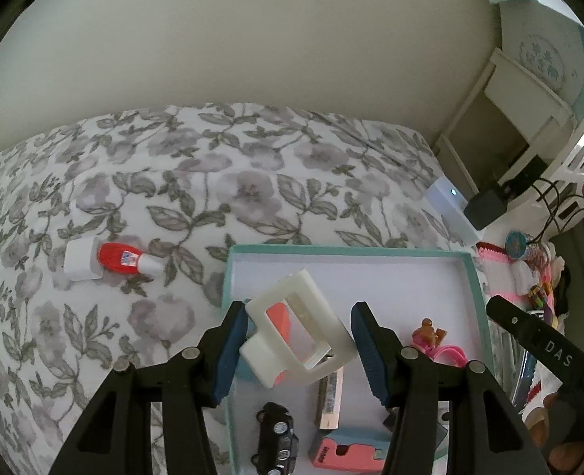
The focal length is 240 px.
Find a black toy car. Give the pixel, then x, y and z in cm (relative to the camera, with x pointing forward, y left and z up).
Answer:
(278, 443), at (12.9, 1.1, -15.0)

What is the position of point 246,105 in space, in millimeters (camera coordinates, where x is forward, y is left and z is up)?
(359, 77, 221)

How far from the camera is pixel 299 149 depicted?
32.3cm

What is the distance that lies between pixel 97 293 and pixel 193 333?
0.12 metres

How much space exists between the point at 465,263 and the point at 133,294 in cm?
38.9

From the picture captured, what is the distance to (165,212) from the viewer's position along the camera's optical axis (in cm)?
24.0

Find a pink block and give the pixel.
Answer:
[350,453]

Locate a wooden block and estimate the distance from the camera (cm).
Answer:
[329,400], 15.9 cm

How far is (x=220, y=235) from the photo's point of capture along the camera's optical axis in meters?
0.24

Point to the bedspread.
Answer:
[220, 171]

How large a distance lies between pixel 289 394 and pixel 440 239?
0.28m

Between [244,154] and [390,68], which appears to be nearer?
[244,154]

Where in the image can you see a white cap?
(80, 260)

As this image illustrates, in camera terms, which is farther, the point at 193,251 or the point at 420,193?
the point at 420,193

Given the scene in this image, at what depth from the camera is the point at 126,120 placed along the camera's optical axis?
30.7 cm

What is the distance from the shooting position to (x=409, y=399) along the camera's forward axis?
5.0cm

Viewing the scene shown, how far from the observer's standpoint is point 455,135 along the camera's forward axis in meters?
0.43

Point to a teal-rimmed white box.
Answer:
[471, 274]

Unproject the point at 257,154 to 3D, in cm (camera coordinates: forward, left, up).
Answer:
(30.4, 4.5, 10.9)

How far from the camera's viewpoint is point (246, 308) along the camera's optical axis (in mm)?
108

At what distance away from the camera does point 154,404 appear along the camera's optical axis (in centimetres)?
14.9

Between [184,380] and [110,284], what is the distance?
200mm

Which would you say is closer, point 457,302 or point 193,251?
point 193,251
